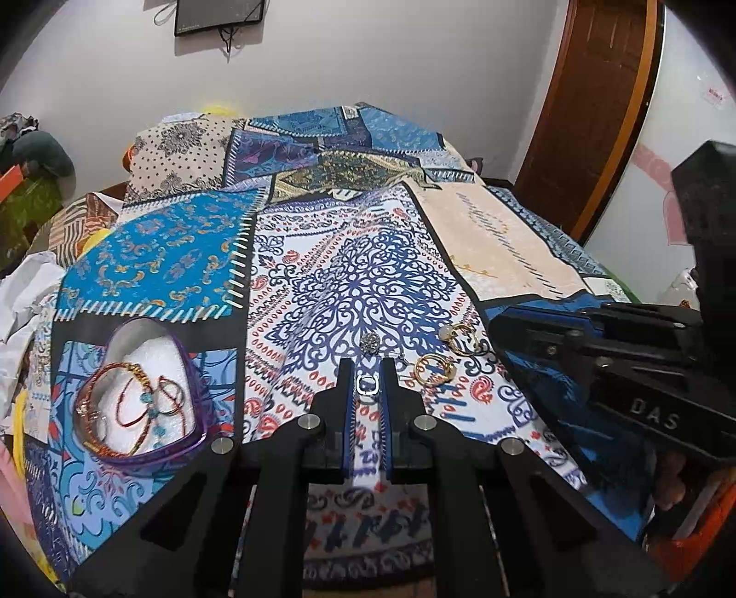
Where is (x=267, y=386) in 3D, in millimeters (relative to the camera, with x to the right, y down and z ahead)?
(-62, 55, 160)

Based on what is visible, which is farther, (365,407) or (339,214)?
(339,214)

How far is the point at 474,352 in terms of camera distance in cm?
15.2

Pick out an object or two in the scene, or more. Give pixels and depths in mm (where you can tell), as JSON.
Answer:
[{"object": "small silver ring", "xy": [367, 384]}, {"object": "purple heart-shaped tin", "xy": [199, 416], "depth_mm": 113}, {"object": "silver flower stud", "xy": [370, 343], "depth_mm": 149}, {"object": "brown door", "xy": [598, 115]}]

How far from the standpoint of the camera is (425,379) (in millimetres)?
138

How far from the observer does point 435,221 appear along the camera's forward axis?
249 millimetres

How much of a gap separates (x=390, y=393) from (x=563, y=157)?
2.028m

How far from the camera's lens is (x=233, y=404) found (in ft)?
0.492

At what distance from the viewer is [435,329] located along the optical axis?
15.9cm

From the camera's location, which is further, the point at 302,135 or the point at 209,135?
the point at 302,135

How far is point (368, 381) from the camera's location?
0.444ft

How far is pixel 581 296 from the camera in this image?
7.92 inches

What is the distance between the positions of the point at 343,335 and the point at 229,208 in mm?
265

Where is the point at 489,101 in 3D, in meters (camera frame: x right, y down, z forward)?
(0.783, -1.267, 1.398)

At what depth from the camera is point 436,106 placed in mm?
1359

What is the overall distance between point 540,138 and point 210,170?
6.880ft

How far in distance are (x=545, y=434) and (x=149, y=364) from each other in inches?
8.84
